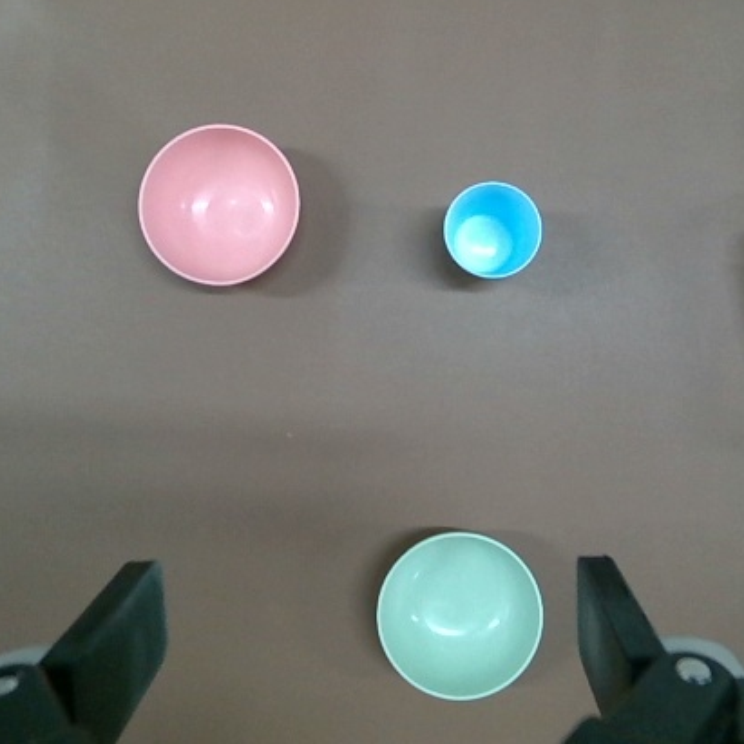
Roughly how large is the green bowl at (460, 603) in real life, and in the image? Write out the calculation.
Actual size ~ 13.3 cm
Opposite edges: (459, 533), (459, 699)
Size in the image = 699 - 533 = 166 px
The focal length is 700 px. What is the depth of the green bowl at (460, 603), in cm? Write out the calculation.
Distance = focal length * actual size / size in the image = 700 * 13.3 / 166 = 56.1 cm
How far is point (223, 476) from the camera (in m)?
0.623
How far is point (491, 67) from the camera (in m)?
0.635
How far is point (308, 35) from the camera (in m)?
0.638
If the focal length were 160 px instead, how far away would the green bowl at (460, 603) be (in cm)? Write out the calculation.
Distance = focal length * actual size / size in the image = 160 * 13.3 / 166 = 12.8 cm
